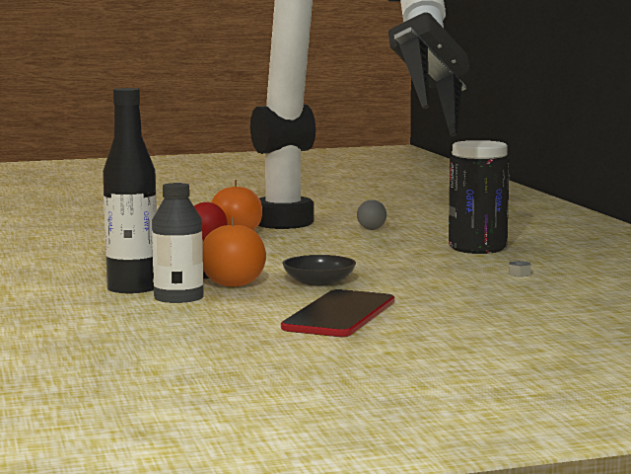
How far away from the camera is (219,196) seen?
1.800 metres

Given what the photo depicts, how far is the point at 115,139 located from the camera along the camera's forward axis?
4.866ft

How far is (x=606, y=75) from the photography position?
1943 mm

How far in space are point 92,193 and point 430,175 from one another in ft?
1.985

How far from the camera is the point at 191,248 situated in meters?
1.450

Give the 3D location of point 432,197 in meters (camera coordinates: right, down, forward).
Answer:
(0.189, -0.063, 2.117)

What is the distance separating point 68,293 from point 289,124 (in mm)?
482

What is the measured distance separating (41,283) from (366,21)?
2967 millimetres

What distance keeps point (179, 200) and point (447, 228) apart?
53.9 cm

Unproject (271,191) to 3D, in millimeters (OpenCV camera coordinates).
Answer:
(-63, -66, 1879)

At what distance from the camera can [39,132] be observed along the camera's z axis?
14.028ft

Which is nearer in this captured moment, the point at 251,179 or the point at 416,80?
the point at 416,80

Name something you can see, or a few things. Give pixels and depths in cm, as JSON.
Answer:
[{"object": "bowl", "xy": [324, 264], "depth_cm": 158.4}, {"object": "jar", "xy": [478, 197], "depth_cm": 168.1}]

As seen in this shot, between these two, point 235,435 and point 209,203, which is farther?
point 209,203

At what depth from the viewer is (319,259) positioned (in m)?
1.587

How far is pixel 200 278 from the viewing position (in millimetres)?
1469

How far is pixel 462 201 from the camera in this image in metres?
1.690

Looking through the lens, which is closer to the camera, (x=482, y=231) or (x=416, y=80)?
(x=416, y=80)
